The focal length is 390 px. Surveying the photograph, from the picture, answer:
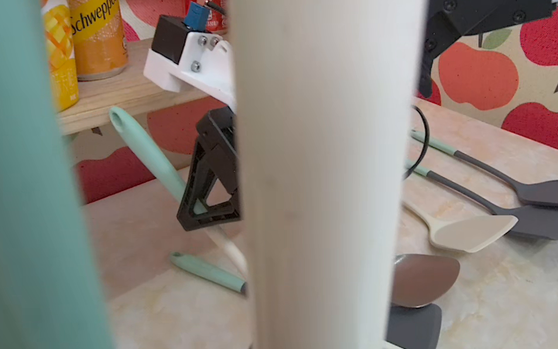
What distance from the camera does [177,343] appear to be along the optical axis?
41.5 cm

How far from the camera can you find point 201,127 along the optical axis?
0.779 ft

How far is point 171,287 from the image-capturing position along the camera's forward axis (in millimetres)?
471

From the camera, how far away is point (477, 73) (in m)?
0.803

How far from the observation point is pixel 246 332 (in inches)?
16.43

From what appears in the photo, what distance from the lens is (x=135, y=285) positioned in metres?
0.477

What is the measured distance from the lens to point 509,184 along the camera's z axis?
58.6 centimetres

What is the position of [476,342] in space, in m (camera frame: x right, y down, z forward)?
(0.195, 0.152, 0.388)

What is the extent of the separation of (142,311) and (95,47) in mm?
257

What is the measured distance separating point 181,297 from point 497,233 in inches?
14.15

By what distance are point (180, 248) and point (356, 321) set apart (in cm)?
49.0

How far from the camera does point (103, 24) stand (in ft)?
1.215

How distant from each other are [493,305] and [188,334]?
1.043 ft

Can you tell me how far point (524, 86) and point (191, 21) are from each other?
723 millimetres

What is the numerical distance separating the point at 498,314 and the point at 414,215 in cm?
16.3

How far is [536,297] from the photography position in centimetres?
42.4

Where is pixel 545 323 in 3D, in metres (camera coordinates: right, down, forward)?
(0.275, 0.141, 0.399)

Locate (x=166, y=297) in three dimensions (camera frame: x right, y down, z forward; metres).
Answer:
(-0.119, 0.121, 0.459)
